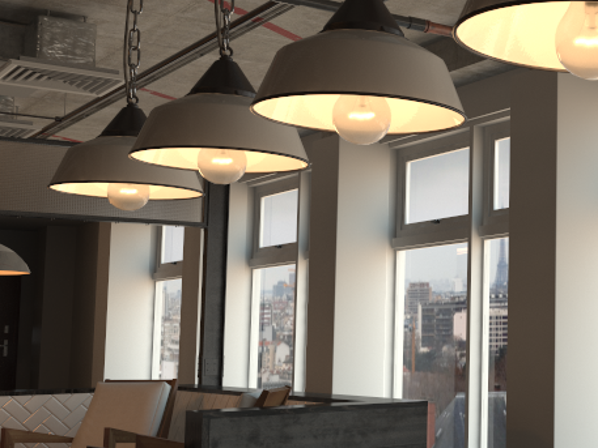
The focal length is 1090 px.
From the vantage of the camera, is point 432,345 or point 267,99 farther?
point 432,345

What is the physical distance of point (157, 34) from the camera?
7771 mm

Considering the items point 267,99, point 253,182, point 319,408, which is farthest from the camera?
point 253,182

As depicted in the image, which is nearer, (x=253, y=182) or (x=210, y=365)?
(x=210, y=365)

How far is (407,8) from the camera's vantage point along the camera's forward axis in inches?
262

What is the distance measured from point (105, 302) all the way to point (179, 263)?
100 cm

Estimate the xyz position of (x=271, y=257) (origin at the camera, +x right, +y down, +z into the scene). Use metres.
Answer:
(-0.22, 0.31, 10.72)

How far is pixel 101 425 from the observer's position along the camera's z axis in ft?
27.1

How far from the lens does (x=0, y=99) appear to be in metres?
9.16

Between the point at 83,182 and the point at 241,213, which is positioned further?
the point at 241,213

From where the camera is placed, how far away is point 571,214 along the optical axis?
19.3ft

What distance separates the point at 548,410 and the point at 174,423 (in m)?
3.94

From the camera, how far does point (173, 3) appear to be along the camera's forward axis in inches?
277

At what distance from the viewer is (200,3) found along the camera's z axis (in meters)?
6.97

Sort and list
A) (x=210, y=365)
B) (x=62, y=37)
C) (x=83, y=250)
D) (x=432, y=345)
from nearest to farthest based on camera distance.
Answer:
(x=62, y=37) → (x=432, y=345) → (x=210, y=365) → (x=83, y=250)

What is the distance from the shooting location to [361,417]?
5.97 meters

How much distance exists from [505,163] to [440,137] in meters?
0.83

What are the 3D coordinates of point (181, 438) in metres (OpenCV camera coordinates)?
(-0.79, 1.57, 8.91)

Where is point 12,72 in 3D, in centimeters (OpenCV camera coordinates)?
(-158, -91, 767)

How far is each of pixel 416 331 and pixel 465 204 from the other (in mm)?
1074

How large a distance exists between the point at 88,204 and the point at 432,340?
319 centimetres

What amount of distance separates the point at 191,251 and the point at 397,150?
309cm

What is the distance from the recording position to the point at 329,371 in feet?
27.5
